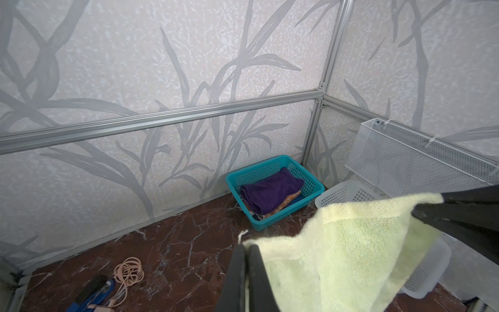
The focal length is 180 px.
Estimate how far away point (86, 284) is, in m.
0.515
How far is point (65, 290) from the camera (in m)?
0.500
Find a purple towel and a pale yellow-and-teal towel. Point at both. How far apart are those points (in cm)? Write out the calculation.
Purple towel: at (264, 194), depth ~ 74.7 cm
Pale yellow-and-teal towel: at (343, 267), depth ~ 16.7 cm
Difference in the image plane ~ 6.1 cm
Depth difference = 74.7 - 16.7 = 58.0 cm
Total distance = sqrt(difference in the image plane**2 + depth difference**2) = sqrt(6.1**2 + 58.0**2) = 58.3 cm
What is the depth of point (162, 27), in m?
0.440
